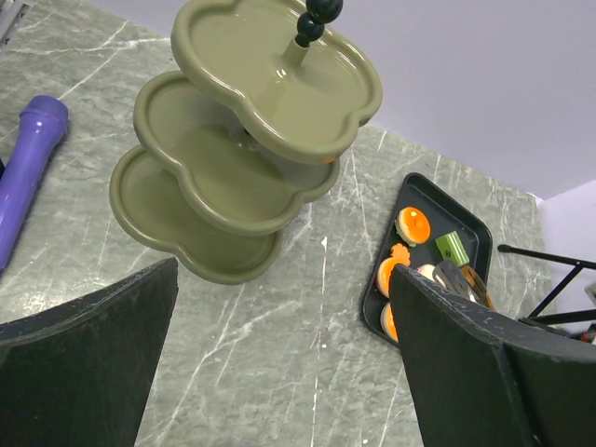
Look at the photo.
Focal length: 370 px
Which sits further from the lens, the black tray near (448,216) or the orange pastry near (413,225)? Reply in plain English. My answer is the black tray.
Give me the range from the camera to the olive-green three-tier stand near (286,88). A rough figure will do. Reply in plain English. It's about 33 centimetres away.
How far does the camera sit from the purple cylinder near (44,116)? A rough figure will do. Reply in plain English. The camera is 43 centimetres from the purple cylinder near (44,116).
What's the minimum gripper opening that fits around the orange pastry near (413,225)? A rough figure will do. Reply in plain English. Around 7 centimetres across.
